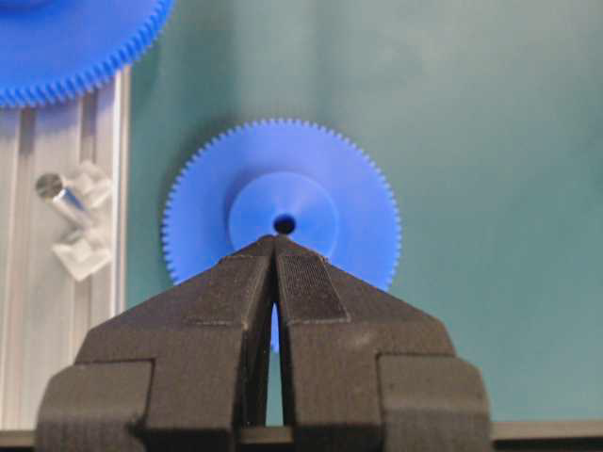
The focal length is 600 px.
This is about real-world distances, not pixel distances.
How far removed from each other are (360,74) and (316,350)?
11.33 inches

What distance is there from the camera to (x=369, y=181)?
323mm

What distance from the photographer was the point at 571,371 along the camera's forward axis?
31.8 cm

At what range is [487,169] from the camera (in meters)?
0.345

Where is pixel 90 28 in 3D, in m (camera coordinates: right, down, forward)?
(-0.099, -0.095, 0.295)

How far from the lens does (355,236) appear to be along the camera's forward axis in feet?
1.030

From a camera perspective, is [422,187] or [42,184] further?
[422,187]

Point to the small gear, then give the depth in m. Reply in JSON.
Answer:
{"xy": [280, 206], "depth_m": 0.307}

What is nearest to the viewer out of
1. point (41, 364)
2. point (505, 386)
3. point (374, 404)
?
point (374, 404)

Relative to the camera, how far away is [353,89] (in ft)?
1.156

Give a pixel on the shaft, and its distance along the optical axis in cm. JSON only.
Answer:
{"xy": [64, 201], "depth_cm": 25.0}

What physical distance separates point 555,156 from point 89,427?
0.336 metres

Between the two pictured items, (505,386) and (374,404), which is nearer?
(374,404)

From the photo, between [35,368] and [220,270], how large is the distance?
18.9 centimetres

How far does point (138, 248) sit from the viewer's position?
318 millimetres

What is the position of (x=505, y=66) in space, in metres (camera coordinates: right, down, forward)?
(0.131, -0.095, 0.364)

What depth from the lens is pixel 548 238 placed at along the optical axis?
13.25 inches

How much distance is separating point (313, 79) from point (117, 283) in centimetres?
16.2

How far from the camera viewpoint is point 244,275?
0.412 ft
